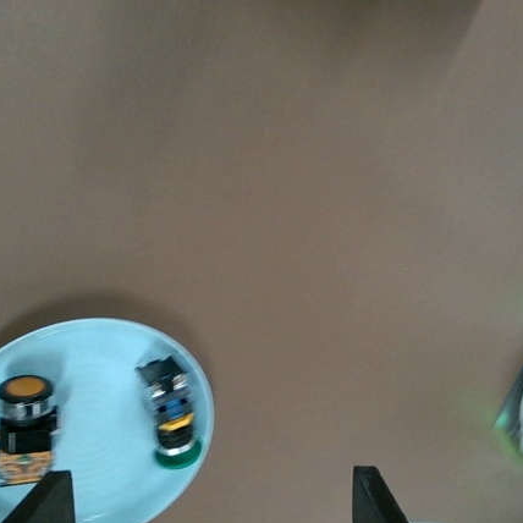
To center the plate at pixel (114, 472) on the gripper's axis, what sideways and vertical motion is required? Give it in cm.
9.3 to the left / 9.2 down
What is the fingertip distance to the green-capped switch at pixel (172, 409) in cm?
17.5
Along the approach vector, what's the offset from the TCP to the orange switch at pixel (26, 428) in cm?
13.8
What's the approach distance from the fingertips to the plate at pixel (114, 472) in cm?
19.7
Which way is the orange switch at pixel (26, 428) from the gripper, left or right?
left
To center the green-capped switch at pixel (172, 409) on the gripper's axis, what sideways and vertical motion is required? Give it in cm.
4.1 to the left / 3.1 down
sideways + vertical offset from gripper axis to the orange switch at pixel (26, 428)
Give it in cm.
13.2 to the left / 3.4 down
